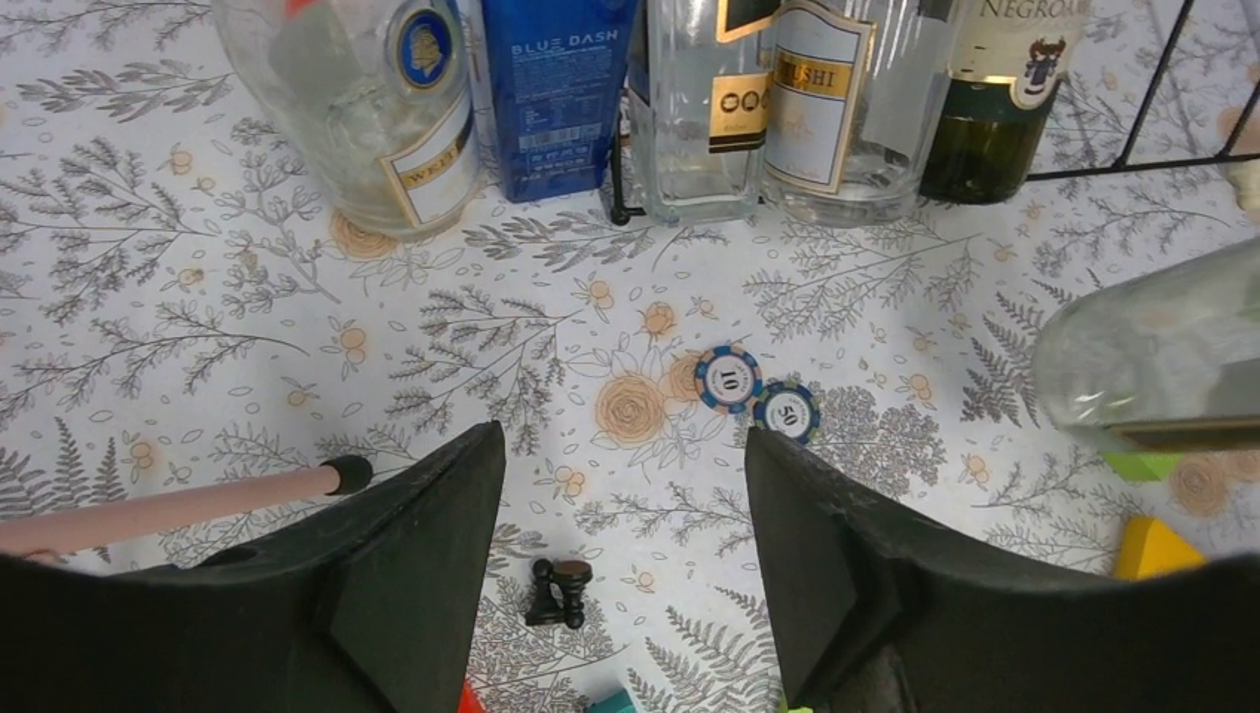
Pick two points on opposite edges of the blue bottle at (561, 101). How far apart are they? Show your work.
True size ≈ 5.8 cm
Endpoints: (494, 101), (618, 101)
Size in the image = 618 - 494 = 124 px
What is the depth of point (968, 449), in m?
0.386
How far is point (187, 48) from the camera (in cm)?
36.7
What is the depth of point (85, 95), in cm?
35.4
